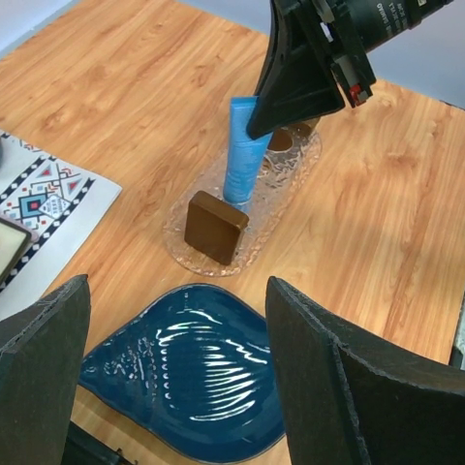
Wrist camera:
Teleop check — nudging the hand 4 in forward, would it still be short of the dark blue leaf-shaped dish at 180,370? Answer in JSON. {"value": false}
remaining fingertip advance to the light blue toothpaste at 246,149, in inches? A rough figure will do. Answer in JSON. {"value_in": 8}
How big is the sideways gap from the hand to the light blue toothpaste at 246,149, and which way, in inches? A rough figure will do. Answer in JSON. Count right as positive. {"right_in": 2}
